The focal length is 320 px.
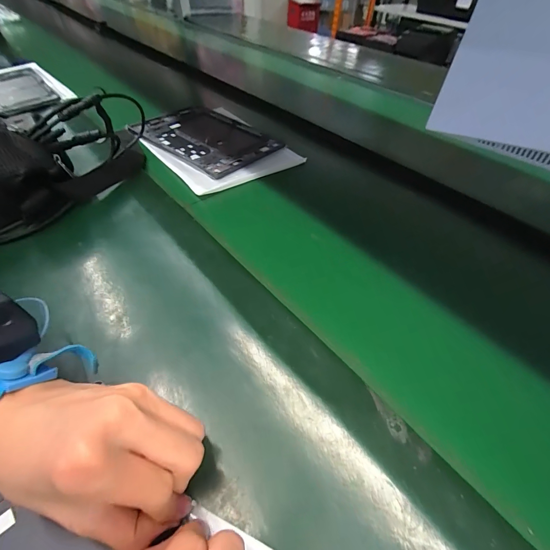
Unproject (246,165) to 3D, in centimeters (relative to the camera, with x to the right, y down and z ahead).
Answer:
(-4.5, -17.7, 51.1)

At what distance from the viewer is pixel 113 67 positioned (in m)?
1.135

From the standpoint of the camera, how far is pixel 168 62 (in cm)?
88.2

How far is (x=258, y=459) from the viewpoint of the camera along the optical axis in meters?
0.230

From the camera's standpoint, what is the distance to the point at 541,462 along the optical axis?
25.8 cm

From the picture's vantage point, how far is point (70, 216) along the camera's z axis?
0.401m

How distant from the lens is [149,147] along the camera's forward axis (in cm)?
54.6

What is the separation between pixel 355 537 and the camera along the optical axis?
199 millimetres

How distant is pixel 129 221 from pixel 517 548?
1.552ft

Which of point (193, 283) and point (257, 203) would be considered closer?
point (193, 283)

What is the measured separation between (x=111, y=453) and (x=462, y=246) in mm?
499

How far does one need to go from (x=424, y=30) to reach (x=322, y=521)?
2.802 meters

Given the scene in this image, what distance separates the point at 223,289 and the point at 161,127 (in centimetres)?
41.6

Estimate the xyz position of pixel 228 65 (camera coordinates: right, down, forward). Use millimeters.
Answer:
(-150, -684, 1031)

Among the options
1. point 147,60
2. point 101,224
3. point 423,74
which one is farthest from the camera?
point 147,60

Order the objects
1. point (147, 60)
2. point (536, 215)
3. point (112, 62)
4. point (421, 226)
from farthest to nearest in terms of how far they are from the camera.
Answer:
point (112, 62)
point (147, 60)
point (536, 215)
point (421, 226)

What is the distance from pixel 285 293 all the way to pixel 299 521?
25.3 cm

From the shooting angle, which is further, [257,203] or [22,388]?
[257,203]

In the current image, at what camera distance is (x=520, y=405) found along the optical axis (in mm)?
285

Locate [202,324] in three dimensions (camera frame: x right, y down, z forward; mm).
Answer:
(-69, 47, 304)

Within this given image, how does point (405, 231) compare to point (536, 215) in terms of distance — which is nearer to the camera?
point (405, 231)

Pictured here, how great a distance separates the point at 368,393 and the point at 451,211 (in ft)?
1.092

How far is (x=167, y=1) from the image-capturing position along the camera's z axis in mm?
1445
